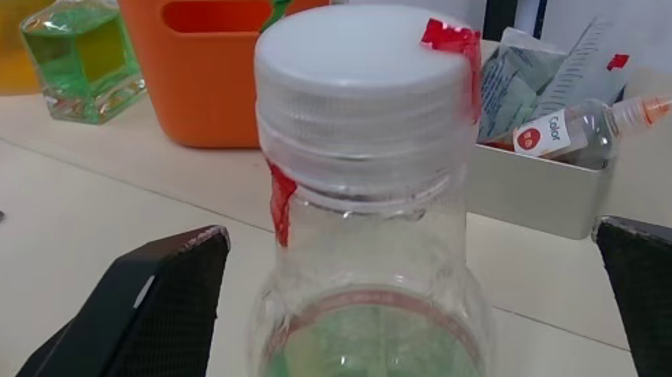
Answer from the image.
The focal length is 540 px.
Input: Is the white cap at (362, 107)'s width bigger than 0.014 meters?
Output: yes
